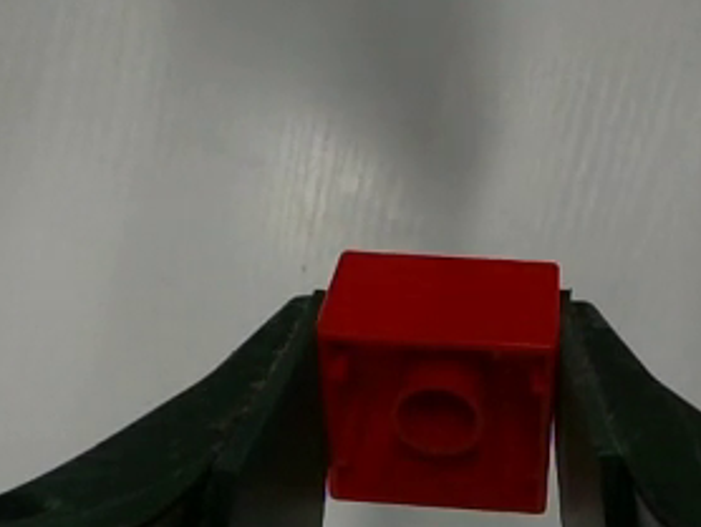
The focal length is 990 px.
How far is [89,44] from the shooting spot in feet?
1.087

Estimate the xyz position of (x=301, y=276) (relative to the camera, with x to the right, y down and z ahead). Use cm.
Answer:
(-1.5, 0.4, 32.7)

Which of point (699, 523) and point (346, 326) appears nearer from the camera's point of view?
point (699, 523)

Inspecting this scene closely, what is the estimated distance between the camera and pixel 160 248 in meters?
0.330

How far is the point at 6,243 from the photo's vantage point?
33.4cm

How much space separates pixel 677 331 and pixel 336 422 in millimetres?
212

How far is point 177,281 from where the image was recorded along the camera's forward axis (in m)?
0.330

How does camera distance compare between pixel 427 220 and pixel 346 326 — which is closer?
pixel 346 326

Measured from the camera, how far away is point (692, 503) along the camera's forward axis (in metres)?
0.072

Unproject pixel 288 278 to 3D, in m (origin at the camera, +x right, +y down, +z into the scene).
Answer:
(-0.019, 0.005, 0.327)

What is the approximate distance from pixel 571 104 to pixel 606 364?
0.727 feet

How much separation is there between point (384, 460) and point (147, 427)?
4.6cm

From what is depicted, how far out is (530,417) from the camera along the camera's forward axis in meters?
0.131

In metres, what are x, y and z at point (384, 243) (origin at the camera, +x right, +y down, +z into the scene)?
(0.012, -0.007, 0.325)

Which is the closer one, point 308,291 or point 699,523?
point 699,523

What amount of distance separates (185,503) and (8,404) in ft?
0.896

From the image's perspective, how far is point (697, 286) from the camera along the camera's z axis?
0.317 metres

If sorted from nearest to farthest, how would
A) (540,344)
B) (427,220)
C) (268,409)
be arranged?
(268,409) → (540,344) → (427,220)

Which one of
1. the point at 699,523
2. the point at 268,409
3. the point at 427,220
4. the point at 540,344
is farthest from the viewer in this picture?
the point at 427,220

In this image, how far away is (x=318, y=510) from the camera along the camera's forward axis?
5.15 inches

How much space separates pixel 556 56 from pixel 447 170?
52 mm

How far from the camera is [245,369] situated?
11.7cm
